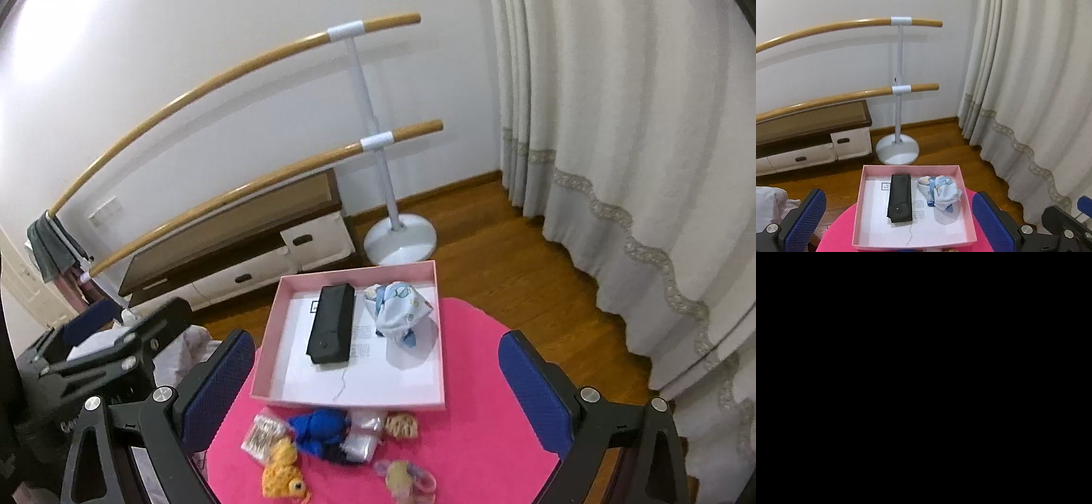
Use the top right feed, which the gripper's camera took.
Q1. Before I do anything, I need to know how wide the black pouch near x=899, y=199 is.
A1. around 61 mm

